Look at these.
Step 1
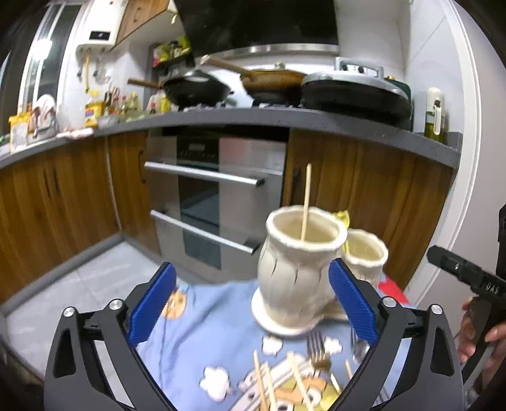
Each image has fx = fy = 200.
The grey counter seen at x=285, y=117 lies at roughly 406 mm from the camera.
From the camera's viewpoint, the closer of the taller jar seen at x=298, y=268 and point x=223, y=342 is the taller jar seen at x=298, y=268.
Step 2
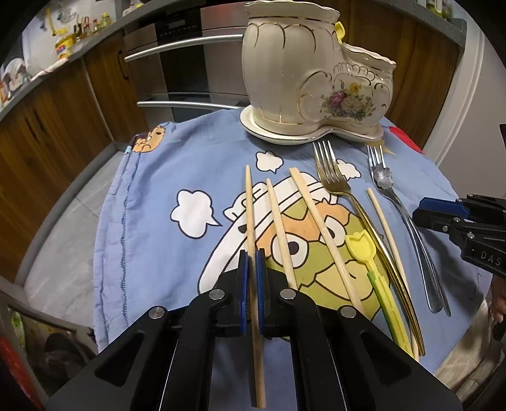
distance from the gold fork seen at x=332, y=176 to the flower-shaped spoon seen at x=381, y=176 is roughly 60 mm
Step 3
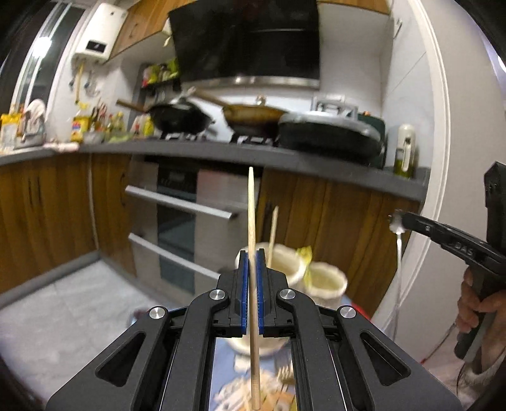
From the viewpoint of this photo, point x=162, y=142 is 566 mm away.
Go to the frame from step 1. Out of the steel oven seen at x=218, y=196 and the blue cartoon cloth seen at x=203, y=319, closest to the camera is the blue cartoon cloth.
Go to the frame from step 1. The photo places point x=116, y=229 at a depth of 1075 mm.
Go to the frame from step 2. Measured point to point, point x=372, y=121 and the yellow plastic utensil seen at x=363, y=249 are 142 mm apart.
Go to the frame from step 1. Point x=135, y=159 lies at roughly 760 mm from the camera.
